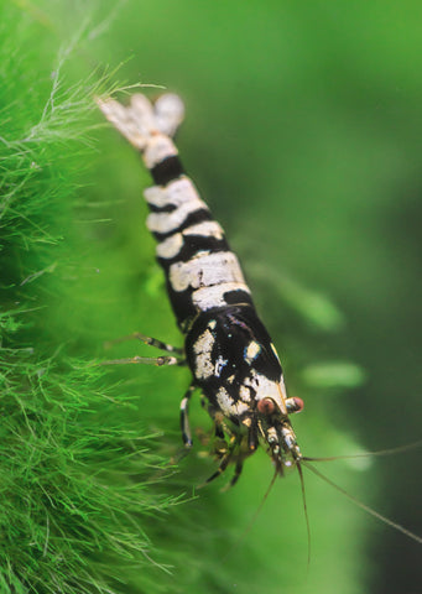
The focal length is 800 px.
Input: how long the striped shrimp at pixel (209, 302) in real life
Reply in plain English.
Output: It's about 23 mm long.
